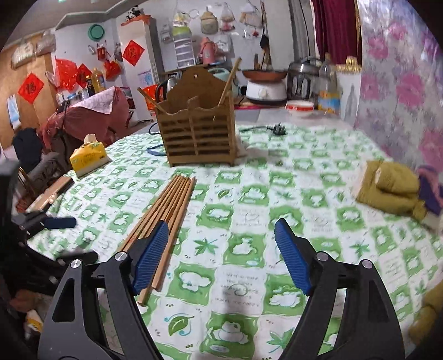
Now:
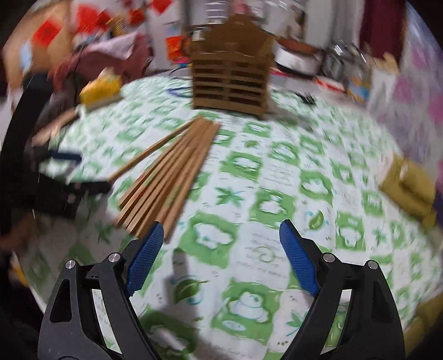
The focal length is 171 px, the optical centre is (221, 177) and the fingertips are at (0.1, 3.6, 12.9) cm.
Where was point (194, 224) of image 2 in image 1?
[179, 273]
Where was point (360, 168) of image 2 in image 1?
[334, 186]
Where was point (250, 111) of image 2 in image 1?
[221, 159]
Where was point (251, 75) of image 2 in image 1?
[215, 126]
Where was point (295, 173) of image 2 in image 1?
[264, 212]
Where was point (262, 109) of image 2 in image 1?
[231, 156]
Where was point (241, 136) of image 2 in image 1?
[214, 187]
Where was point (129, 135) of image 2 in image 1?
[118, 200]
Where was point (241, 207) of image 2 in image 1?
[216, 254]
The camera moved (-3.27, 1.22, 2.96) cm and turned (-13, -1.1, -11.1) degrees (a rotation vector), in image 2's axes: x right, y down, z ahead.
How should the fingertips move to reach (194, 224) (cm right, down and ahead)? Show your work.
Same point in image 1: (179, 273)
Lens distortion: too large to triangulate
Estimated depth ~ 14.3 cm
Right of the camera ~ -2.4 cm
Down from the camera ~ 4.1 cm
Offset = (right, down, depth) - fingertips = (-2.4, 4.1, 14.3) - (0.1, 3.6, 12.9) = (-2.5, 0.5, 1.4) cm
Between the fingers? maybe
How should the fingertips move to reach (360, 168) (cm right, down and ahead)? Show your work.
Same point in image 1: (334, 186)
Lens distortion: too large to triangulate
Estimated depth ~ 20.5 cm
Right of the camera ~ 22.0 cm
Down from the camera ~ -1.4 cm
Offset = (right, down, depth) - fingertips = (22.0, -1.4, 20.5) - (0.1, 3.6, 12.9) = (21.9, -5.0, 7.6) cm
Between the fingers? no
